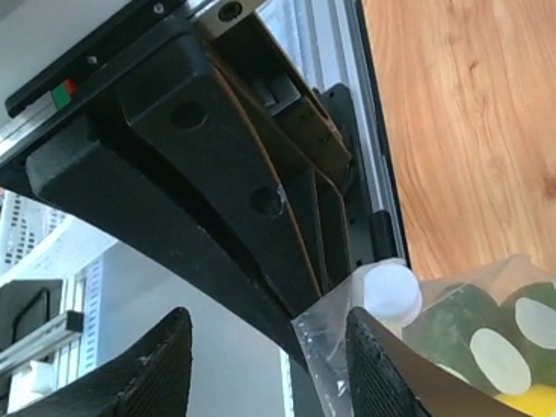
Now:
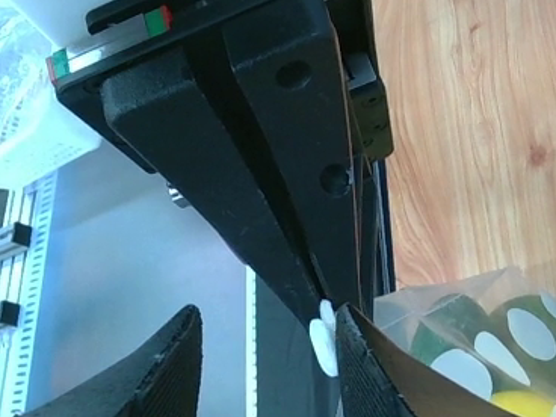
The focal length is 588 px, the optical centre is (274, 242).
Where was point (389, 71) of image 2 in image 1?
[395, 119]
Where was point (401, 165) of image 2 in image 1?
[417, 214]
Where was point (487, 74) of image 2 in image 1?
[491, 110]
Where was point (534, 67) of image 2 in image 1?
[537, 96]
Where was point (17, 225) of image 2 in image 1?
[70, 313]
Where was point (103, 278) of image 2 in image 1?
hidden
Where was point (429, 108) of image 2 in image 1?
[438, 152]
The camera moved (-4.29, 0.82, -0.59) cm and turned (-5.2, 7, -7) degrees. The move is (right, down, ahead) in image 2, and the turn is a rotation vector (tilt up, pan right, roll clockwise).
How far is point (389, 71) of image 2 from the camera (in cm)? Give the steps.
Match in image 1: (395, 119)
Lens distortion: small
Without the rotation = (395, 119) rotated by (5.2, -7, 7) degrees = (341, 77)
Parallax in x = 341 - 389 = -48 px
Pixels from centre = 341 - 274 = 67 px
Depth = (focal length × move right - pixels from centre × move ahead) / parallax = (588 × (-4.29) - 67 × (-0.59)) / (-48) = (-2522.52 - (-39.53)) / (-48) = -2482.99 / (-48) = 51.7 cm
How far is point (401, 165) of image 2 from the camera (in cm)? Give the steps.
Match in image 1: (417, 214)
Lens distortion: small
Without the rotation = (417, 214) rotated by (5.2, -7, 7) degrees = (349, 175)
Parallax in x = 349 - 401 = -52 px
Pixels from centre = 349 - 274 = 75 px
Depth = (focal length × move right - pixels from centre × move ahead) / parallax = (588 × (-4.29) - 75 × (-0.59)) / (-52) = (-2522.52 - (-44.25)) / (-52) = -2478.27 / (-52) = 47.7 cm
